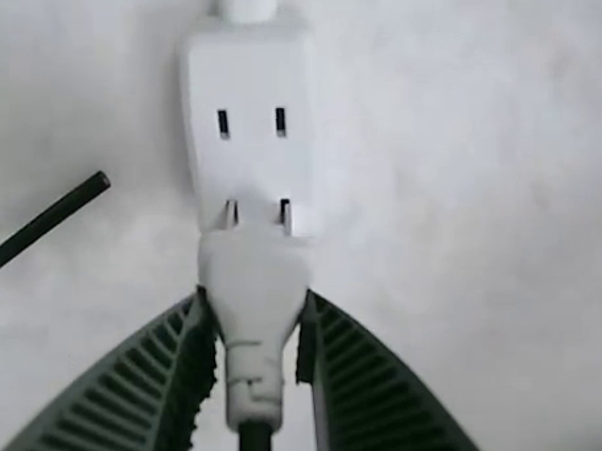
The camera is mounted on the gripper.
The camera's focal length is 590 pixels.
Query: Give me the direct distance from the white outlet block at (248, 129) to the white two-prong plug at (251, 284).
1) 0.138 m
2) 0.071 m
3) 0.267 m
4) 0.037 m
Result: 4
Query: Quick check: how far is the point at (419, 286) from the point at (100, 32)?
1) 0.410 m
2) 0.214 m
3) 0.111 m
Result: 3
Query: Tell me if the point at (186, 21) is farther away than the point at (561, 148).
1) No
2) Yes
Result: 1
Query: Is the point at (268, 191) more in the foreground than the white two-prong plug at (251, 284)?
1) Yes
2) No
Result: 2
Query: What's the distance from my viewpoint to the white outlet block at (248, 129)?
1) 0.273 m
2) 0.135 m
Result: 2
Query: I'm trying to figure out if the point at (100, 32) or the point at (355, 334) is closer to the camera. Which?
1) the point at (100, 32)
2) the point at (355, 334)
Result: 2
